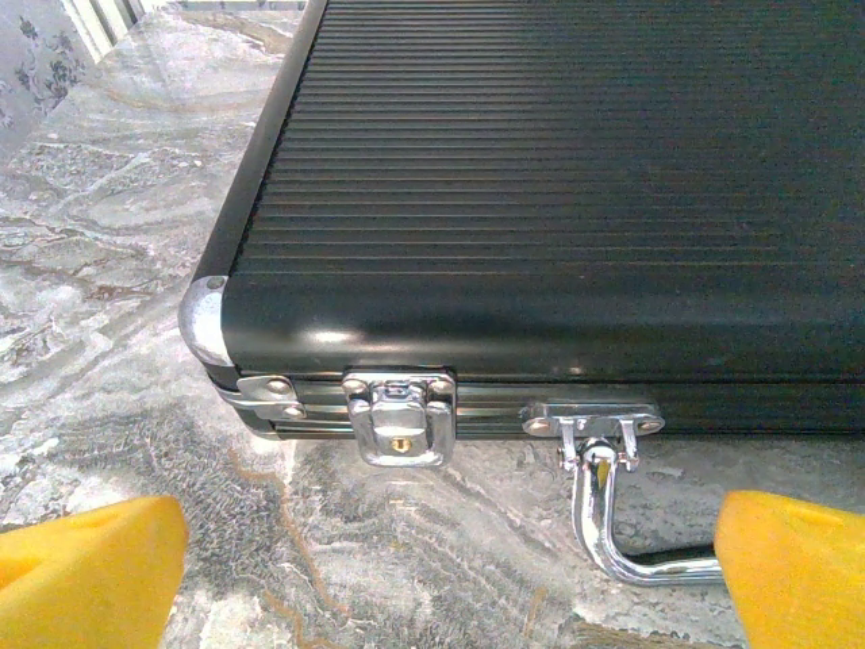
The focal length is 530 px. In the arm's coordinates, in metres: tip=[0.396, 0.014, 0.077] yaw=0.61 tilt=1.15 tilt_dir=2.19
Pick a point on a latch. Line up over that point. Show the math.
Latch: at (399, 418)
Going straight down, the gripper lands at: (450, 605)
Error right in the image ≈ -0.013 m
Error up in the image ≈ 0.034 m
Image right, in the arm's axes = (cos(yaw), sin(yaw)) = (cos(0.61), sin(0.61)) = (0.820, 0.573)
Image up, in the arm's axes = (-sin(yaw), cos(yaw)) = (-0.573, 0.820)
Move = error right · image right + error up · image up = -0.013 · (0.820, 0.573) + 0.034 · (-0.573, 0.820) = (-0.030, 0.020) m
Target = tip + move = (0.396, 0.014) + (-0.030, 0.020) = (0.366, 0.034) m
Distance to move = √((-0.030)² + 0.020²) = 0.036 m
Lined up before the move (within 0.02 m)? 0.036 ≥ 0.02, so no
